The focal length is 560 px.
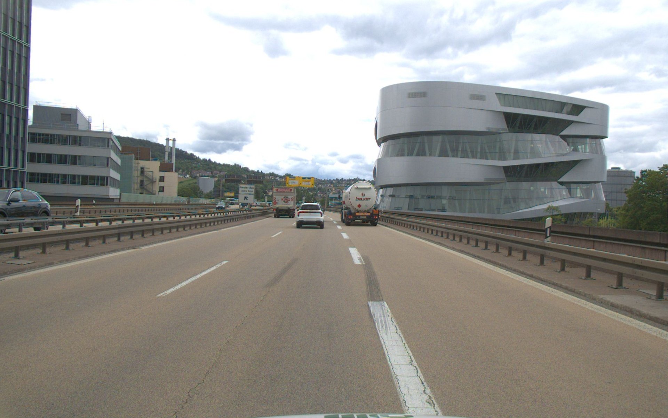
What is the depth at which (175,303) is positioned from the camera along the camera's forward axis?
346 inches

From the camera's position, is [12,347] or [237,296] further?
[237,296]

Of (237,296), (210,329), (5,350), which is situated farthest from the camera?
(237,296)

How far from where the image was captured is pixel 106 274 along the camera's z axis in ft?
40.3

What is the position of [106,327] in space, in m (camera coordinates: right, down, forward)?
(-2.91, 1.46, 7.04)

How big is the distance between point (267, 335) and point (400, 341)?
5.21ft

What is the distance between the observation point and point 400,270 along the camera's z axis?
1378 centimetres

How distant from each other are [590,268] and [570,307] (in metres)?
3.52

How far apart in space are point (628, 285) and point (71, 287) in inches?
416

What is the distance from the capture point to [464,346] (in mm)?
6406

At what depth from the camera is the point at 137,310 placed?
813 cm

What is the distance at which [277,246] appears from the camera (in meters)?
21.4

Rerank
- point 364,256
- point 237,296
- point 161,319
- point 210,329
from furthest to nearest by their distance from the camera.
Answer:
point 364,256 → point 237,296 → point 161,319 → point 210,329

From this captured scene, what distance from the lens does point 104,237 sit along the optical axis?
19.2 metres

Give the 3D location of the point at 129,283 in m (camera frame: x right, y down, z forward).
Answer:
(-4.08, 1.45, 10.92)

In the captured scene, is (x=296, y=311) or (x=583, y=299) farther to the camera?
(x=583, y=299)

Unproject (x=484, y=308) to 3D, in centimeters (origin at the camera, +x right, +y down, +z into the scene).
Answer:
(226, 152, 873)

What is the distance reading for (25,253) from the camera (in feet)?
49.2

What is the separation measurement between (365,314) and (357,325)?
0.86 meters

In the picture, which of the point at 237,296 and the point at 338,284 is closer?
the point at 237,296

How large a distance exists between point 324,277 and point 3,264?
7319 mm

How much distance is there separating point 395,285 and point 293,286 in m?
2.01

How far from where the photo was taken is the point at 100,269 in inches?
524
